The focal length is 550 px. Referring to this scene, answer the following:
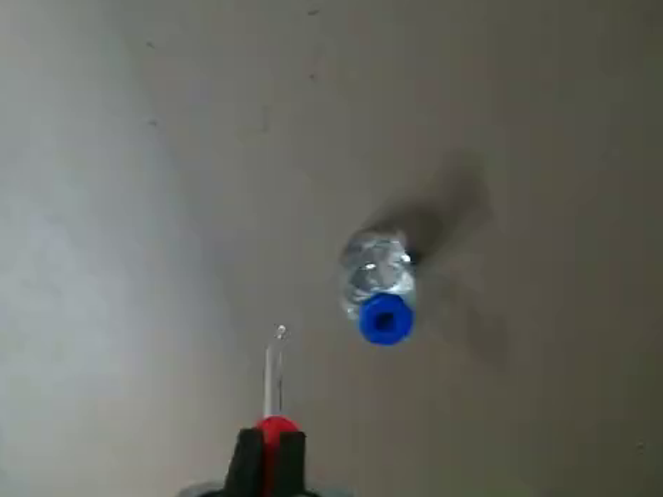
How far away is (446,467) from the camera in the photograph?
543 mm

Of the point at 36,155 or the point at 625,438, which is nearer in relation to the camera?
the point at 36,155

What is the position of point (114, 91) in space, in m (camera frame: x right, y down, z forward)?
(-0.162, -0.117, 0.405)

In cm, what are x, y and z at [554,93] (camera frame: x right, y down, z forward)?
(16.4, -11.5, 41.6)

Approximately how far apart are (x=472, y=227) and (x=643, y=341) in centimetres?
19.5

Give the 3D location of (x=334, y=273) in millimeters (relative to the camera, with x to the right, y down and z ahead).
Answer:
(2, 21, 463)

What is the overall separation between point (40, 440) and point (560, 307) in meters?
0.504

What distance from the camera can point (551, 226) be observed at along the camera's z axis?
454 mm

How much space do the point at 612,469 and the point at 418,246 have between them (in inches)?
12.45

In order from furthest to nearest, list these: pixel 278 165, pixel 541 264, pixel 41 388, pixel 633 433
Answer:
pixel 633 433 > pixel 41 388 > pixel 541 264 > pixel 278 165

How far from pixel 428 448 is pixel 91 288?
34.7 cm

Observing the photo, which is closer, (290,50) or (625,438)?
(290,50)

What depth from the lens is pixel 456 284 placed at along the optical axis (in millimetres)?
470

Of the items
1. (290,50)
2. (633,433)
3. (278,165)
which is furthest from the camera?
(633,433)

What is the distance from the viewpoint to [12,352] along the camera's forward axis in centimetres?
48.3

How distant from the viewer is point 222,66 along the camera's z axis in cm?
40.1

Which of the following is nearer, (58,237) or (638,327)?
(58,237)

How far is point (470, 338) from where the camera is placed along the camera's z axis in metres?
0.489

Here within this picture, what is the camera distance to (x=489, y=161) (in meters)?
0.433

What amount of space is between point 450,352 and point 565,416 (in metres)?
0.135

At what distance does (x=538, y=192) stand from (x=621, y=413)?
0.242m

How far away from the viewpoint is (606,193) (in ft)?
1.461

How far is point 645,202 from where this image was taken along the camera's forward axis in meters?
0.449
